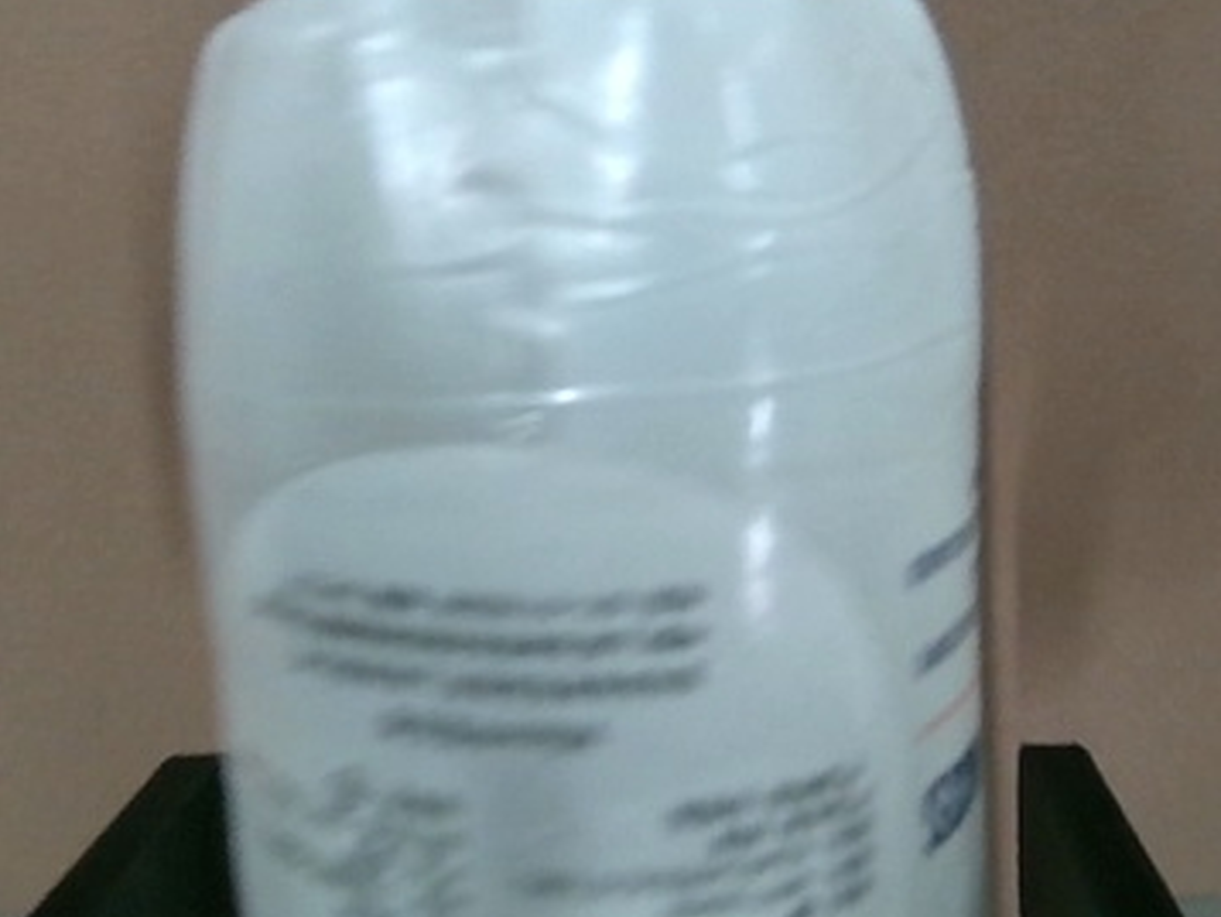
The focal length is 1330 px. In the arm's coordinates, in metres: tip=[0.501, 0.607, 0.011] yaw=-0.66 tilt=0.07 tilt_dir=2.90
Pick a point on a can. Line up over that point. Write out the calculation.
Can: at (589, 354)
Going straight down, the gripper lands at: (644, 703)
Gap right in the image ≈ 0.004 m
Gap up in the image ≈ 0.063 m
Image right, in the arm's axes = (cos(yaw), sin(yaw)) = (cos(-0.66), sin(-0.66)) = (0.790, -0.613)
Image up, in the arm's axes = (-sin(yaw), cos(yaw)) = (0.613, 0.790)
Move = gap right * image right + gap up * image up = 0.004 * (0.790, -0.613) + 0.063 * (0.613, 0.790) = (0.042, 0.047) m
Goal = tip + move = (0.501, 0.607) + (0.042, 0.047) = (0.543, 0.654) m
Length of the move = sqrt(0.042^2 + 0.047^2) = 0.063 m
Lined up before the move (within 0.02 m)? 0.063 >= 0.02, so no
